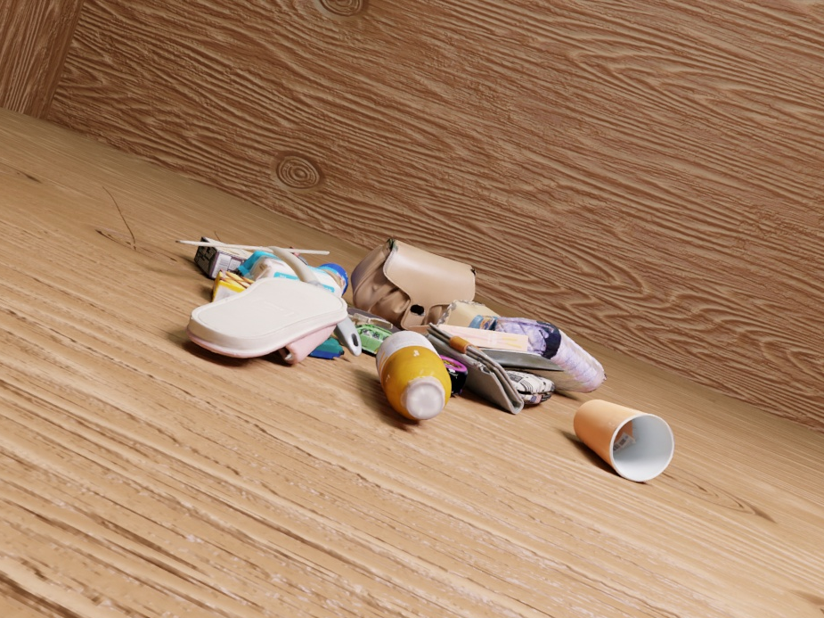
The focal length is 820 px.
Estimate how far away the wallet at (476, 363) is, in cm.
105.1
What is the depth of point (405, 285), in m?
1.319
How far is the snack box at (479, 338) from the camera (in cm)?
119.4
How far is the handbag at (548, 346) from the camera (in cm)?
132.7
